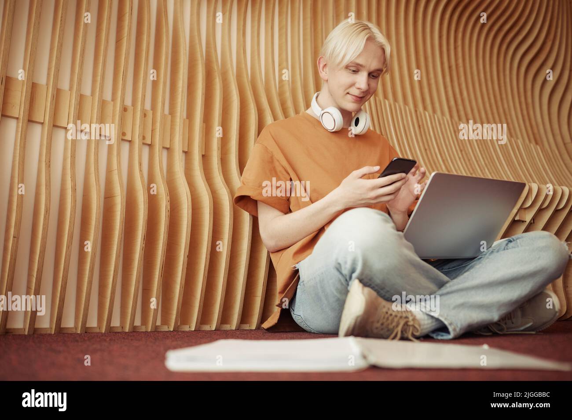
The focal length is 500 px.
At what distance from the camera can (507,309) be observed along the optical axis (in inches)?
51.6

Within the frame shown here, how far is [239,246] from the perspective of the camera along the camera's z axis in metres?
1.88

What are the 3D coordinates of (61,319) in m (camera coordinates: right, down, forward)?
(-0.69, 0.34, 1.54)

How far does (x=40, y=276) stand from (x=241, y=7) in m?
1.47

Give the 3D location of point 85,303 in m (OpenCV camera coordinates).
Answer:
(-0.63, 0.29, 1.56)

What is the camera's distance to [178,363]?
0.82 metres

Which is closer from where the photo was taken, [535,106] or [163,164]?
[163,164]

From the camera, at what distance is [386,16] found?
3.08 meters

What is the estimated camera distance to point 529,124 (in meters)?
3.60

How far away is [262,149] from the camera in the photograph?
5.31 ft

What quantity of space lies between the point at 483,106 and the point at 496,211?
2.16 metres

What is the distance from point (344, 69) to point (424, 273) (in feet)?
2.39

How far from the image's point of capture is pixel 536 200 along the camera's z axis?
2529 mm

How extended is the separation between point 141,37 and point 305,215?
1.02m

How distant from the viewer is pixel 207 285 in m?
1.87

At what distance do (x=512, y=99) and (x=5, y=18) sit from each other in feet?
10.7

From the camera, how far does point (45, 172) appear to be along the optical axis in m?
1.54

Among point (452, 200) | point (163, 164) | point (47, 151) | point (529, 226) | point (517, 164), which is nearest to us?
point (452, 200)

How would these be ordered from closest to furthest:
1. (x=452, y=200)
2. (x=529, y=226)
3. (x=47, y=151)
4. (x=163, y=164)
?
(x=452, y=200) → (x=47, y=151) → (x=163, y=164) → (x=529, y=226)

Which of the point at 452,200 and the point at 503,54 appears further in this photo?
the point at 503,54

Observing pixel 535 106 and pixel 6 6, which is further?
pixel 535 106

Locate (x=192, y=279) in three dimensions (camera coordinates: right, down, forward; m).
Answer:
(-0.34, 0.25, 1.83)
